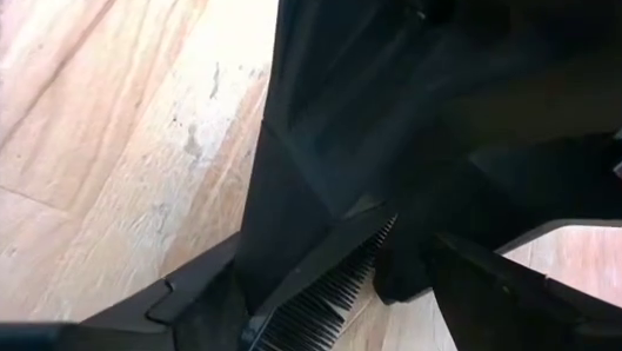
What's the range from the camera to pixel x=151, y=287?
69 millimeters
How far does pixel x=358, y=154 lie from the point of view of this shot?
61 millimeters
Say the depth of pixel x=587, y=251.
151 millimeters
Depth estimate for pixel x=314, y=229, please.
66 millimeters
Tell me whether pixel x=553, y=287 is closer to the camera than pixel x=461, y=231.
Yes
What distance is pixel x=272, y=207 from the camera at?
72 millimeters
